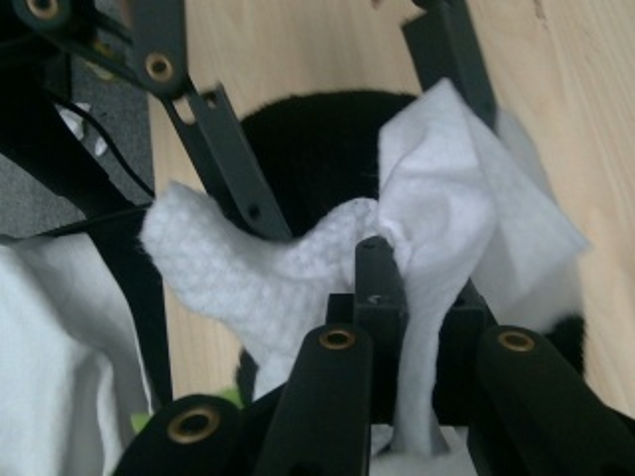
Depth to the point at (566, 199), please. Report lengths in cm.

About 22.8 centimeters.

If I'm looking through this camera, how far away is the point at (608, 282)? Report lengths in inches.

It's roughly 8.4 inches from the lens.

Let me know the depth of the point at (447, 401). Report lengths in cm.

Its depth is about 7.6 centimeters.

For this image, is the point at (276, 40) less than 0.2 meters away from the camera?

No

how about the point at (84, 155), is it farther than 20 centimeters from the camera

Yes

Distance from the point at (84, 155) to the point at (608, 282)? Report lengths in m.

They're about 0.477 meters apart.

